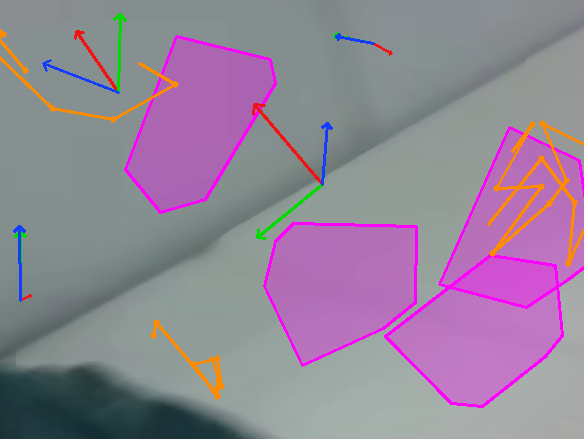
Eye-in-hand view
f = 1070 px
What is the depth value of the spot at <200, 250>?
roughly 864 millimeters
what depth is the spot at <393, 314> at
roughly 659 millimeters
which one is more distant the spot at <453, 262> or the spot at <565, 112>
the spot at <565, 112>
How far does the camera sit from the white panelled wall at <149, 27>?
roughly 799 millimeters
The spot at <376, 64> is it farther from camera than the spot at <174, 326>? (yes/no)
yes
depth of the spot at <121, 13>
roughly 785 millimeters
